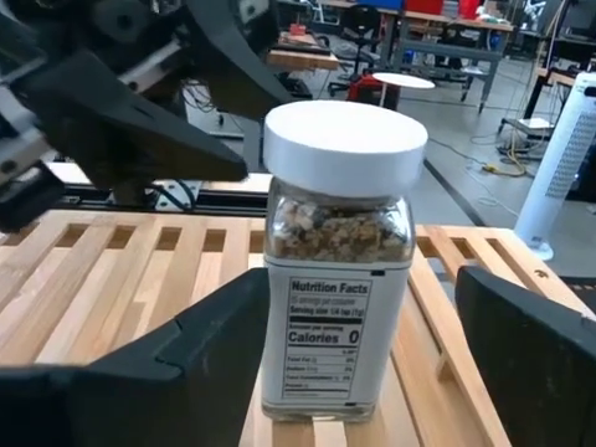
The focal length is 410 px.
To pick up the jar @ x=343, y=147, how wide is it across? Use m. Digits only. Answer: 0.039
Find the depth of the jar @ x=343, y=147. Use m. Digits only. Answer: 0.094
